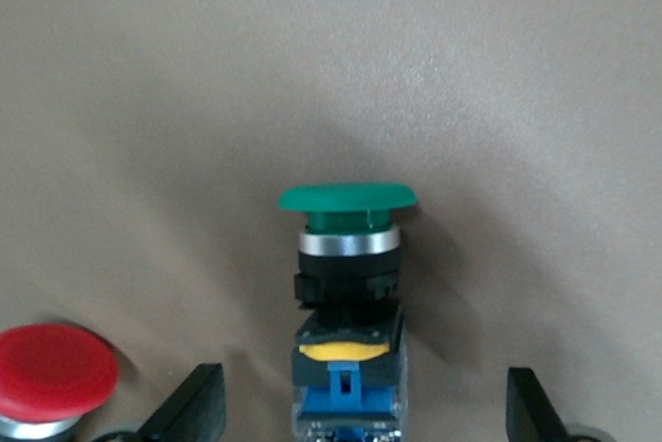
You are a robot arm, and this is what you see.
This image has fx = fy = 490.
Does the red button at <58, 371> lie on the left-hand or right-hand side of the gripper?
Left
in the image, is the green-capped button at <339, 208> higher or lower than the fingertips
Higher
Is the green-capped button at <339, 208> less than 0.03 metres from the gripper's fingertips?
No
